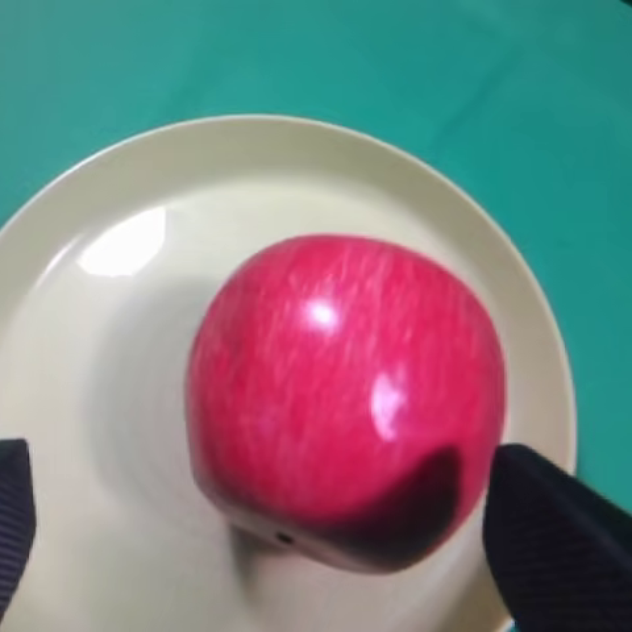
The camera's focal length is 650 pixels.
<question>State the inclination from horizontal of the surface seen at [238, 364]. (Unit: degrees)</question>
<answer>38°.</answer>
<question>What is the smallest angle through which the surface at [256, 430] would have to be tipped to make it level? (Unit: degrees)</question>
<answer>31°.</answer>
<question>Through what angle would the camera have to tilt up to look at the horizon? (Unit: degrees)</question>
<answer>69°.</answer>
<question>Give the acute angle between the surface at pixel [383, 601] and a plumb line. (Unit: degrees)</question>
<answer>83°.</answer>
